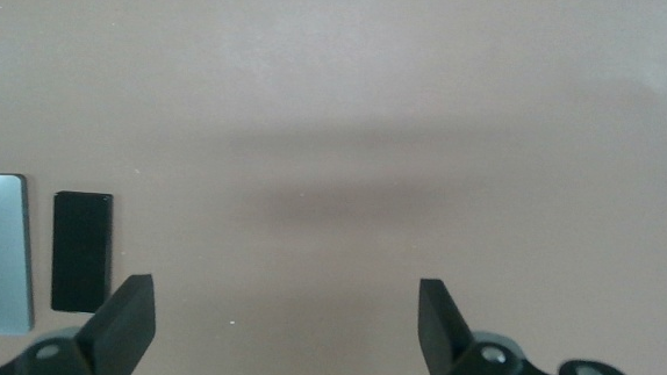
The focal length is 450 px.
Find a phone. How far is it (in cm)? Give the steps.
Location: (81, 249)
Opposite edges: (80, 311), (83, 193)
Size in pixels = sqrt((83 - 80)^2 + (311 - 193)^2) = 118 px
Physical size: about 15.7 cm
Distance from the camera = focal length * physical size / size in pixels = 450 * 15.7 / 118 = 59.9 cm
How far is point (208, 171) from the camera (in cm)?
57.0
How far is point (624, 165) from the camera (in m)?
0.574
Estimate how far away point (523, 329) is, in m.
0.593
